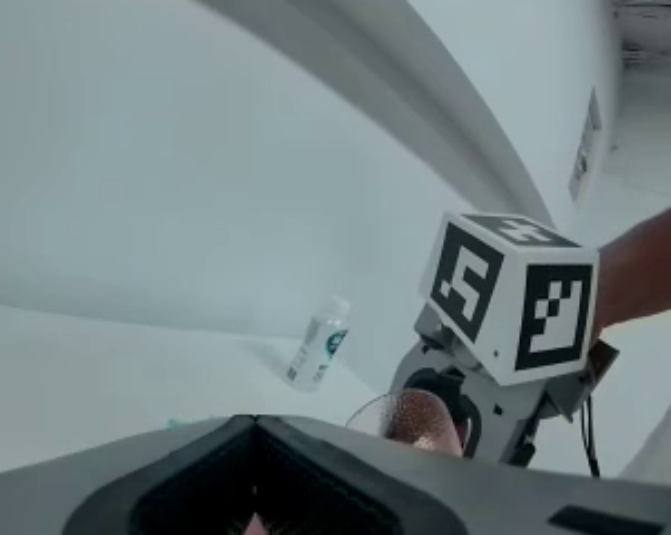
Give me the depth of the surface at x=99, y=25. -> 0.345 m
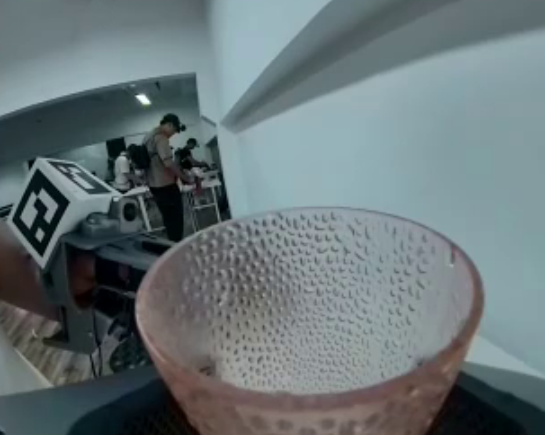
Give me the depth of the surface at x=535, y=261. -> 0.335 m
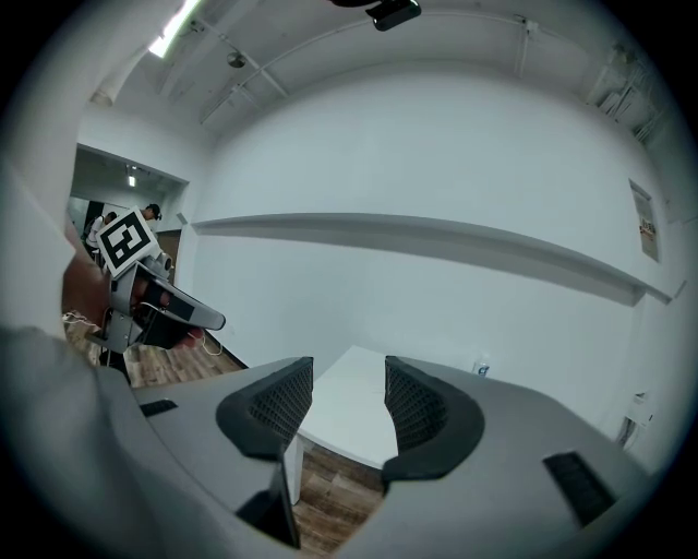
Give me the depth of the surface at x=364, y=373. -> 0.635 m
